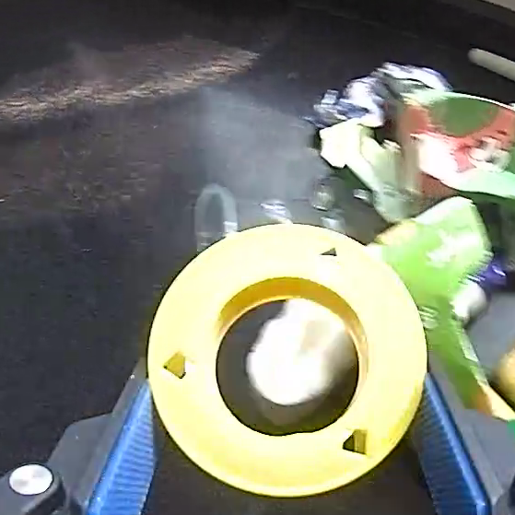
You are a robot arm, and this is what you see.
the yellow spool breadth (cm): 5.7
